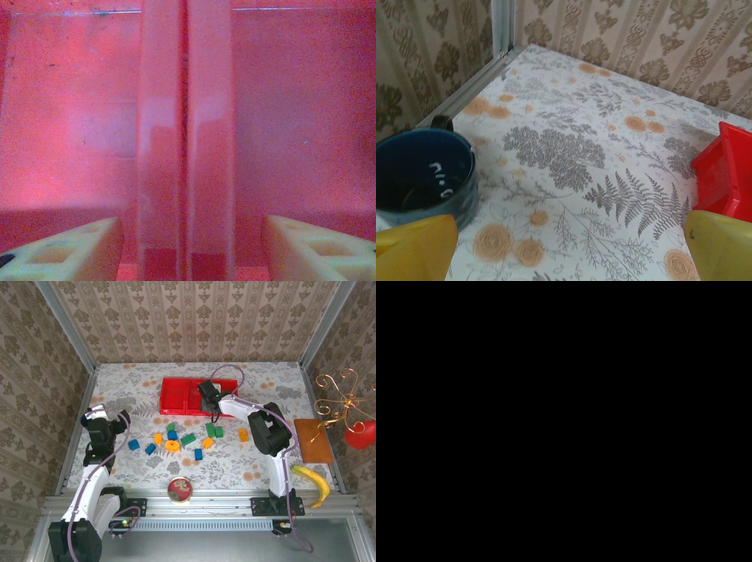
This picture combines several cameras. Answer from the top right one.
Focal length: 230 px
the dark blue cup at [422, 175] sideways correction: left: 158 mm
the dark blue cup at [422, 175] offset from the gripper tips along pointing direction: 135 mm
